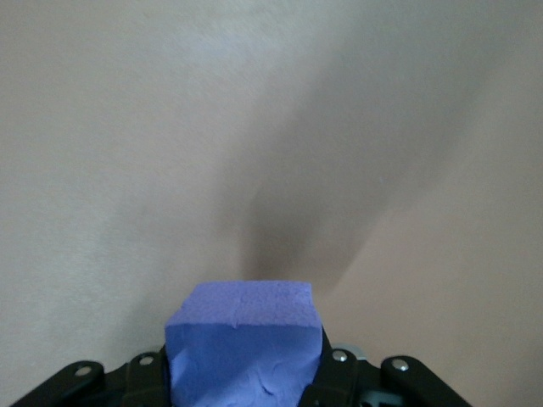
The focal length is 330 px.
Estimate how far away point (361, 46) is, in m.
0.20
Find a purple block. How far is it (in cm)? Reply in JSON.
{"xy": [243, 339], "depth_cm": 11.1}
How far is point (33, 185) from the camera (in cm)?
19.3
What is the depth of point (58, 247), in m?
0.20
